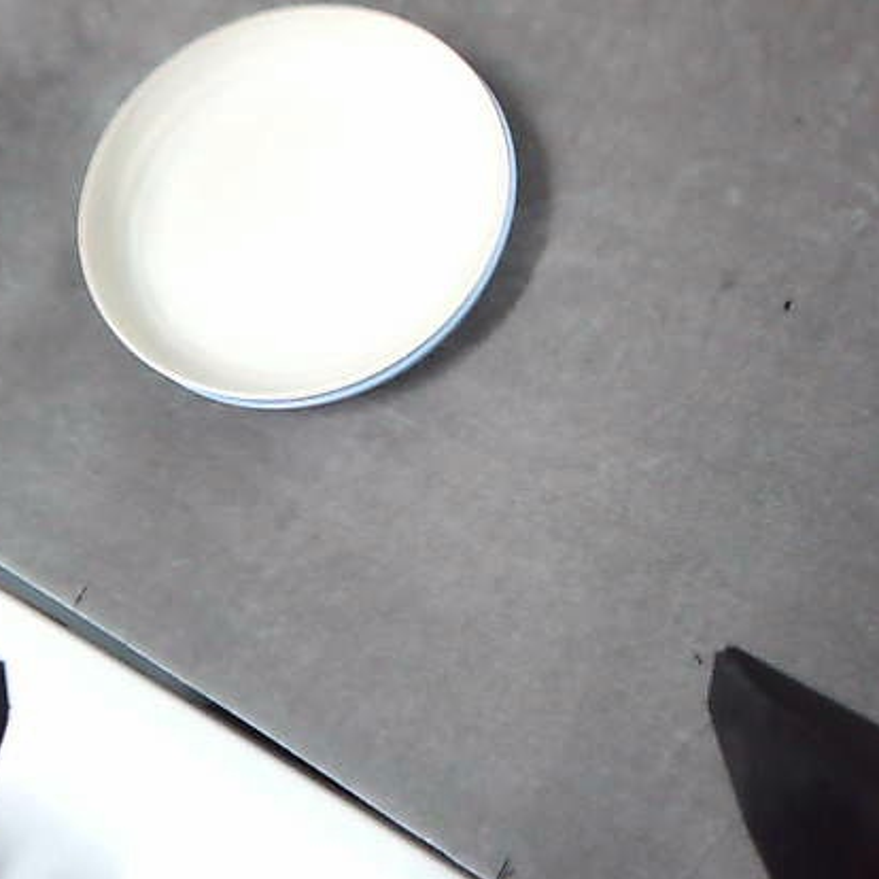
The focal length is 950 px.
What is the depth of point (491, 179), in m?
0.423
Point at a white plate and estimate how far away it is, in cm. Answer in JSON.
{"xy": [294, 200], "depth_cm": 46.2}
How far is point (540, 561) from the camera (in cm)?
38.4
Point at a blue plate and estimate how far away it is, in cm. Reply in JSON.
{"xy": [480, 287], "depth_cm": 40.1}
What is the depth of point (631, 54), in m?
0.446
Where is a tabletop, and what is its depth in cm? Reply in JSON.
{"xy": [682, 478], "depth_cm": 37.8}
